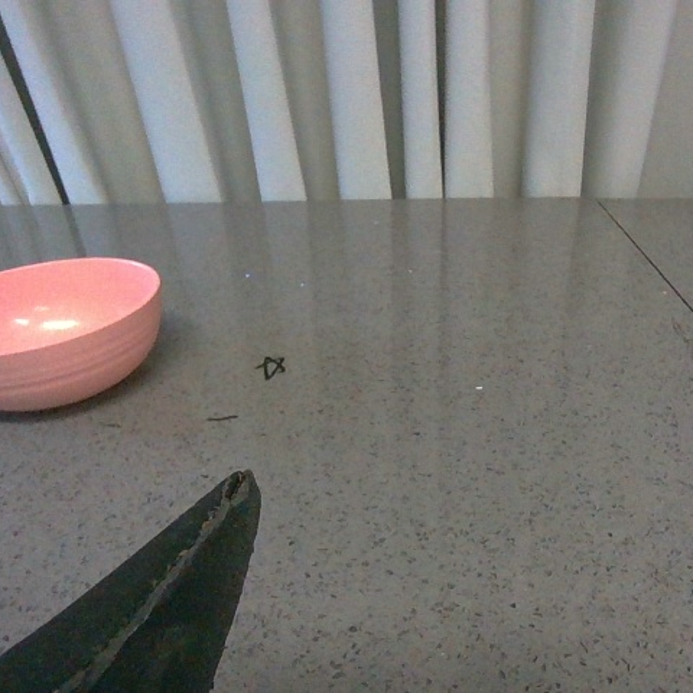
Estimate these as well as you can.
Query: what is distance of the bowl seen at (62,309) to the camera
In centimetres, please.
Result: 40.1
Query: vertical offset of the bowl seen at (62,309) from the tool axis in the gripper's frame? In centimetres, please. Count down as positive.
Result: 10.5
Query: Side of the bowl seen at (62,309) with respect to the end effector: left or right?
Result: left
